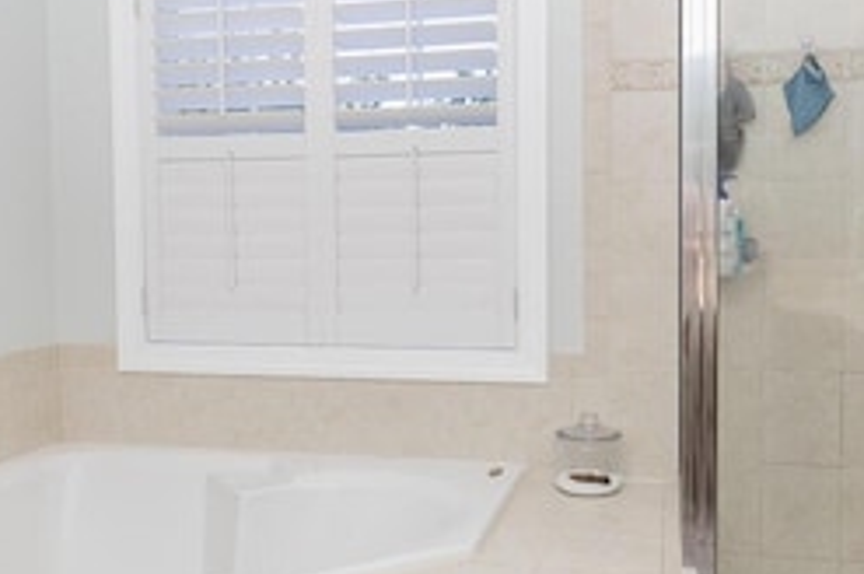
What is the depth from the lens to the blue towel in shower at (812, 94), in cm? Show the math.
Edges: (802, 56), (817, 126)
Real size across the line of sight ≈ 15.1 cm
Apparent size = √((817 - 802)² + (126 - 56)²) = 72 px
Focal length ≈ 930 px
Depth = focal length × real size / apparent size = 930 × 15.1 / 72 = 195.0 cm
